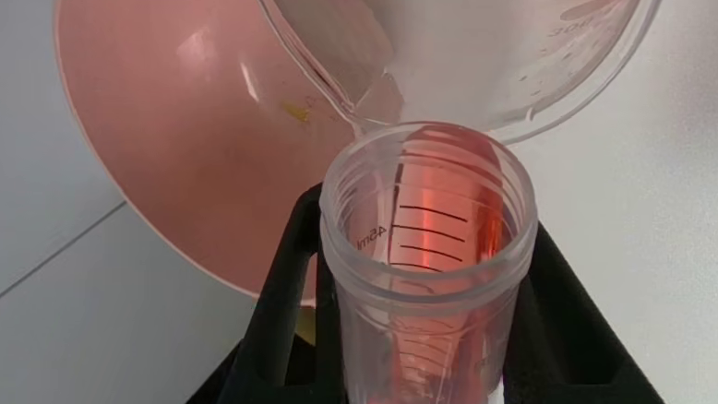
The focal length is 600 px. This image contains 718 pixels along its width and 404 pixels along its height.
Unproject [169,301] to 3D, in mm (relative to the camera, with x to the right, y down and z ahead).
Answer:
(-182, 96, 572)

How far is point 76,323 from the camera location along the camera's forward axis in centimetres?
45.0

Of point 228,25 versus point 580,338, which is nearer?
point 580,338

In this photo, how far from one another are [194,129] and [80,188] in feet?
0.471

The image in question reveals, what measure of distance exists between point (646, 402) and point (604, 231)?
0.185 metres

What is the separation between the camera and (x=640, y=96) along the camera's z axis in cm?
20.5

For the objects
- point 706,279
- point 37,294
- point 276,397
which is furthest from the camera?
point 37,294

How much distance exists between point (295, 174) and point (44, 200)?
0.565 feet

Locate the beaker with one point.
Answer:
(462, 17)

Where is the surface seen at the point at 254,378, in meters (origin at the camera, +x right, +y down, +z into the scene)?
(-0.014, 0.023, 0.078)

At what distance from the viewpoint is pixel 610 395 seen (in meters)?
0.072

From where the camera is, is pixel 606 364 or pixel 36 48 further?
pixel 36 48

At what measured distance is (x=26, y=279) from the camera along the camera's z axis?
1.240 ft

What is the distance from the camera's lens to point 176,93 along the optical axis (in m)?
0.274

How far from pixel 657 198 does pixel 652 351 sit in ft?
0.277

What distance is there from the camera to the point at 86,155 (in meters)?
0.373

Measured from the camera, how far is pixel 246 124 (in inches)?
11.43

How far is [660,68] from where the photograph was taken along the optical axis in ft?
0.645
